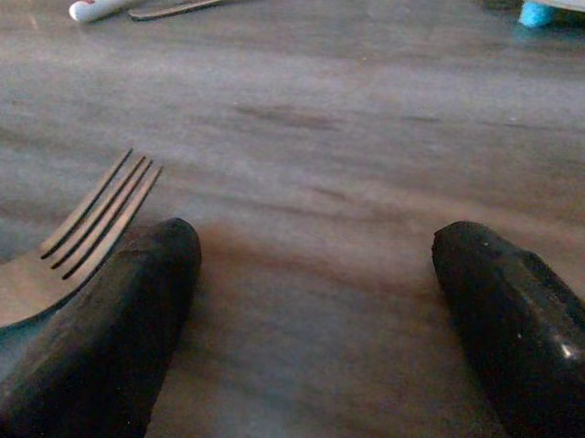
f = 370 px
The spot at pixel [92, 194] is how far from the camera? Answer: Roughly 11.9cm
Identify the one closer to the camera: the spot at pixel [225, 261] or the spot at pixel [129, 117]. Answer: The spot at pixel [225, 261]
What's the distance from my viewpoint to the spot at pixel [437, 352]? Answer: Roughly 8.3cm
